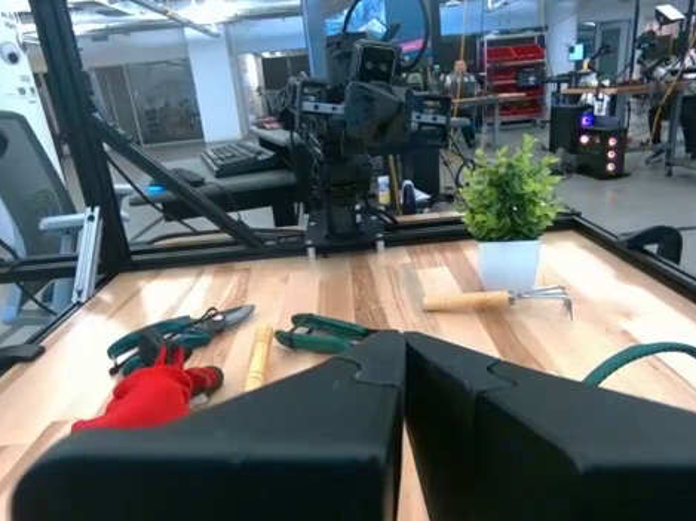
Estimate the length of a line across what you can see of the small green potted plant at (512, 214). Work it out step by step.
Real size ~ 16.3 cm
Edges: (505, 147), (521, 290)
Size in pixels = sqrt((521 - 505)**2 + (290 - 147)**2) = 144 px
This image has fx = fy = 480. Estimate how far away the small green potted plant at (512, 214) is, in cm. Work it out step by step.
Distance = focal length * real size / size in pixels = 480 * 16.3 / 144 = 54.3 cm
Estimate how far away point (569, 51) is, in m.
4.586
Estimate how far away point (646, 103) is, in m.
4.597
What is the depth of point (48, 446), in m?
0.377
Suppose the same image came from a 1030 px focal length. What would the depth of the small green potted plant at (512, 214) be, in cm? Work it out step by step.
Distance = focal length * real size / size in pixels = 1030 * 16.3 / 144 = 116.6 cm
